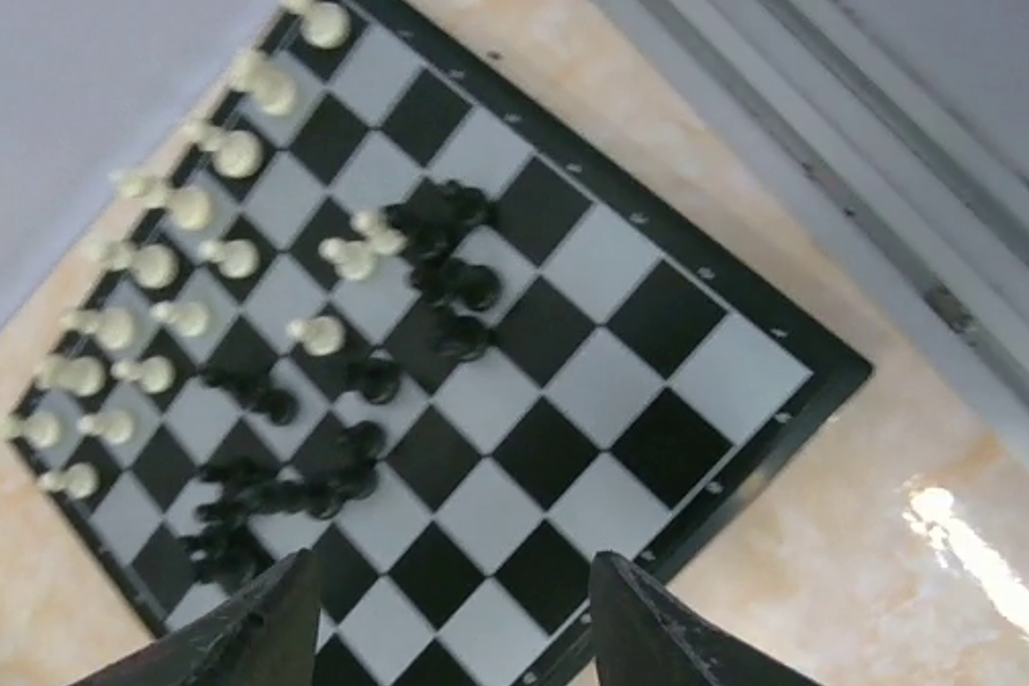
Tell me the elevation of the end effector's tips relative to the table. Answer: The tips are 15.6 cm up.
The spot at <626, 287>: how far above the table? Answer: Its height is 1.6 cm.
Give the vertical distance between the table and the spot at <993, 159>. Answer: It's 0.0 cm up.
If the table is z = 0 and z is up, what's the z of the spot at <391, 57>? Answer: It's 1.6 cm up.
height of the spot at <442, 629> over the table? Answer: Its height is 1.7 cm.
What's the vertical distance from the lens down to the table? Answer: It's 29.3 cm up.
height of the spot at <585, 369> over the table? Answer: It's 1.6 cm up.
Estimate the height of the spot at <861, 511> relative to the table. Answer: It's 0.0 cm up.
